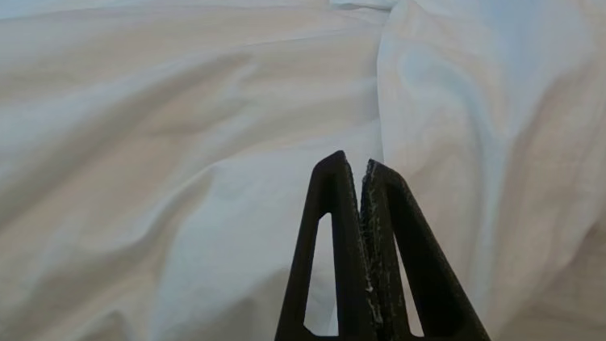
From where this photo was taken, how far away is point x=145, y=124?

Somewhere near 30.8 cm.

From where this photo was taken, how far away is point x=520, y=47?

Somewhere near 30.2 cm.

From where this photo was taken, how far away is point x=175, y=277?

Somewhere near 27.7 cm.

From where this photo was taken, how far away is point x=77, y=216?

Somewhere near 28.6 cm.

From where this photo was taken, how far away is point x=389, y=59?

Somewhere near 30.9 cm.

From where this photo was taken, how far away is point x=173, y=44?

Somewhere near 33.9 cm.

